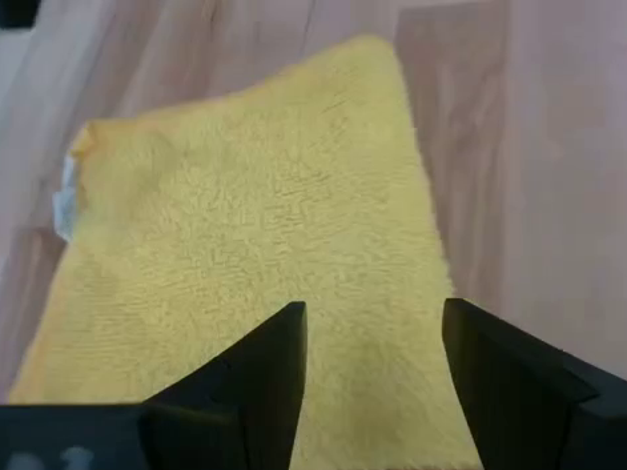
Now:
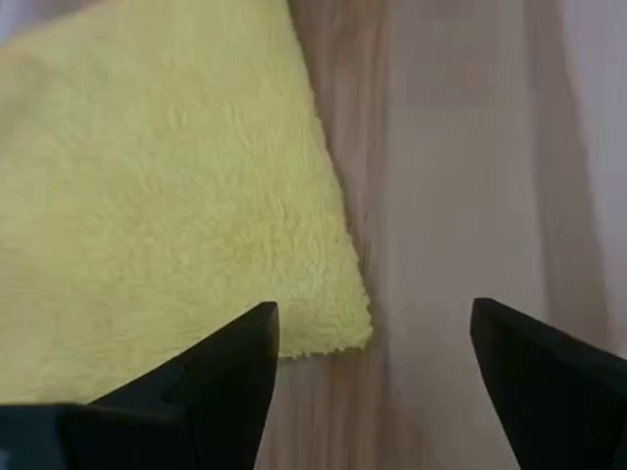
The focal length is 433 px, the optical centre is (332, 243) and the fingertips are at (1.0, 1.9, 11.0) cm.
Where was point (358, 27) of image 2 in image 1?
[477, 139]
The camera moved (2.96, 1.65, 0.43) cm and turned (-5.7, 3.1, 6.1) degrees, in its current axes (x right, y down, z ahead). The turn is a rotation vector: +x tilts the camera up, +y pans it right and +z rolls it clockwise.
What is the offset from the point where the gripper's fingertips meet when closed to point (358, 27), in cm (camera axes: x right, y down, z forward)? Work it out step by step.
In image 1: (477, 139)
Lens distortion: small
Without the rotation = (477, 139) rotated by (5.7, -3.1, -6.1) degrees = (441, 80)
Disparity in x = 441 - 358 = 83 px
Pixels from centre = 441 - 332 = 109 px
Depth = (focal length × move right - pixels from centre × move ahead) / disparity = (433 × 2.96 - 109 × 0.43) / 83 = (1281.68 - 46.87) / 83 = 1234.81 / 83 = 14.9 cm
Right of the camera = (x - centre x) × depth / focal length = (358 - 332) × 14.9 / 433 = 0.9 cm
Down from the camera = (y - centre y) × depth / focal length = (27 - 243) × 14.9 / 433 = -7.4 cm
Offset = (right, down, depth) - fingertips = (0.9, -7.4, 14.9) - (1.0, 1.9, 11.0) = (-0.1, -9.3, 3.9) cm
Between the fingers? no
